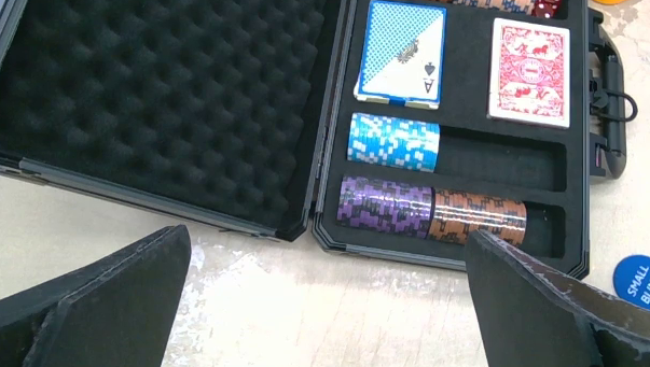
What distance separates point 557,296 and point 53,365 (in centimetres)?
9.2

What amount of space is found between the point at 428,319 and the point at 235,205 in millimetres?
184

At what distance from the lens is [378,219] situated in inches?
13.38

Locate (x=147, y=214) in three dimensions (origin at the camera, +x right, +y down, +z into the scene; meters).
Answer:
(-0.153, 0.027, 0.412)

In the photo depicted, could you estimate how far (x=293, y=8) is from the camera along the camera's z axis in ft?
1.243

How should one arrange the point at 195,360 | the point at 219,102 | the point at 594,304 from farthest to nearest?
1. the point at 195,360
2. the point at 219,102
3. the point at 594,304

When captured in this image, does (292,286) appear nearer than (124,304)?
No

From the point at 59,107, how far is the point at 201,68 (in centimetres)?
9.6

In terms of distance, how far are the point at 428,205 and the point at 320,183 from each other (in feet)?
0.272

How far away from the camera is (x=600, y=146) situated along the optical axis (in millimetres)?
369

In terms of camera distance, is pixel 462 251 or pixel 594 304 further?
pixel 462 251

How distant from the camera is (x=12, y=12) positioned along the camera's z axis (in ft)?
0.740

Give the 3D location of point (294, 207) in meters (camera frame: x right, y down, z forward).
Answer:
(-0.022, 0.017, 0.351)

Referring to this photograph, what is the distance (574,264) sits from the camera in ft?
1.118

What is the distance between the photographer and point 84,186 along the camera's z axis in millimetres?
257

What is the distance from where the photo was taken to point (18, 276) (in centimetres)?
40.2

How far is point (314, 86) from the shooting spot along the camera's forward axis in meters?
0.380

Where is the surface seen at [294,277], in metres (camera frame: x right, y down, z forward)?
(-0.024, 0.078, 0.393)

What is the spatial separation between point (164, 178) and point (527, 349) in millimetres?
251

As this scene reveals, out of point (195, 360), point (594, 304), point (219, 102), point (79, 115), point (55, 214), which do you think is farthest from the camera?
point (55, 214)

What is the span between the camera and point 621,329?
70 millimetres

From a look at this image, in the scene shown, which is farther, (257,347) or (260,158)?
(257,347)

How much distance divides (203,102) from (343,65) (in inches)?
4.86
